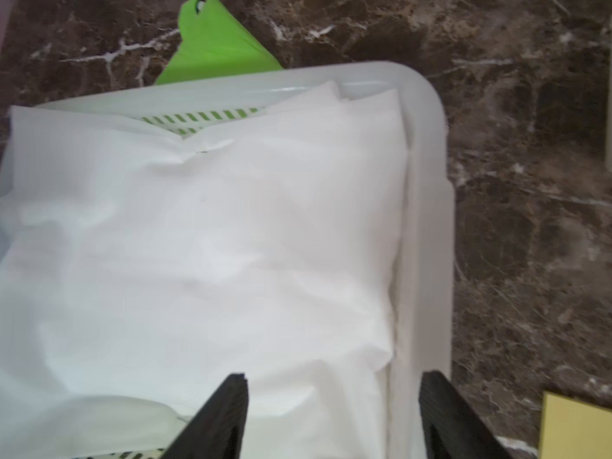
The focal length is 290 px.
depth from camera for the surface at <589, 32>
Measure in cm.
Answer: 21.2 centimetres from the camera.
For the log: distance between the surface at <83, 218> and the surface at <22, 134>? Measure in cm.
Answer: Close to 8.5 centimetres.
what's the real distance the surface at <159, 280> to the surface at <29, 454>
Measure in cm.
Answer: That's roughly 14.0 centimetres.
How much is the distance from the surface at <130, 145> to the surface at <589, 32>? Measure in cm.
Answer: Just about 36.9 centimetres.
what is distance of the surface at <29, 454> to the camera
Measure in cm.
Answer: 21.9 centimetres, roughly.
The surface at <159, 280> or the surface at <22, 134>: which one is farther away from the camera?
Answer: The farther one is the surface at <22, 134>.
